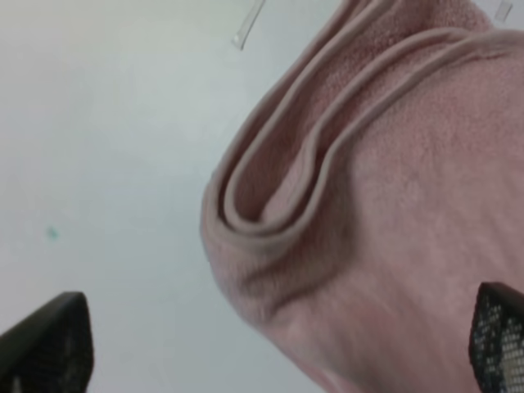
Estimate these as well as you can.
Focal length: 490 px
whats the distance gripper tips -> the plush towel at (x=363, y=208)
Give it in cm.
About 14.3 centimeters.
